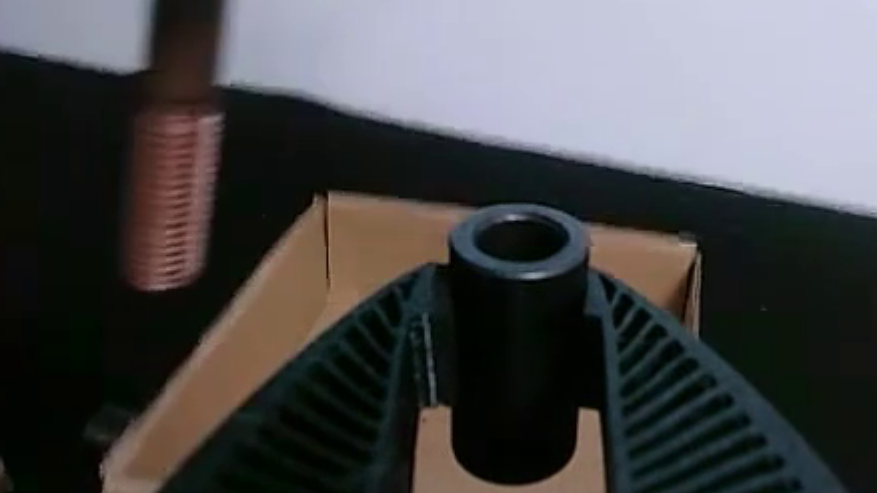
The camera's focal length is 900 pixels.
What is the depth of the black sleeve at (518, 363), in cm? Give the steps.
True size ≈ 4.1 cm
Endpoints: (518, 205), (518, 483)
Size in pixels = 483 − 205 = 278 px
Distance from the camera = focal length × true size ÷ size in pixels = 900 × 4.1 ÷ 278 = 13.3 cm
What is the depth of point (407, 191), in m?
0.48
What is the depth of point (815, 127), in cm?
47.8
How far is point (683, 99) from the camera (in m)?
0.49
